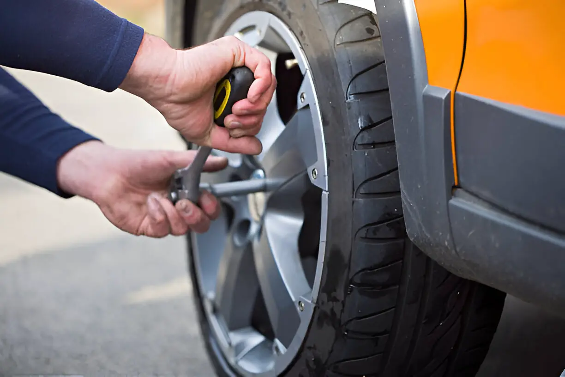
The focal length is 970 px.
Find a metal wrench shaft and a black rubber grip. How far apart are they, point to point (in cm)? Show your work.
Metal wrench shaft: at (241, 187), depth ≈ 131.7 cm
Black rubber grip: at (232, 91), depth ≈ 113.8 cm
Difference across the image ≈ 11.2 cm
Depth difference = 131.7 − 113.8 = 17.9 cm
Total distance = √(difference across the image² + depth difference²) = √(11.2² + 17.9²) = 21.1 cm
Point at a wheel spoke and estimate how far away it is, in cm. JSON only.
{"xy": [281, 271], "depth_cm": 125.7}
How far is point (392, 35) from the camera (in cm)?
99.7
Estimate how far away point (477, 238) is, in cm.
96.3
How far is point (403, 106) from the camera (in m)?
0.997
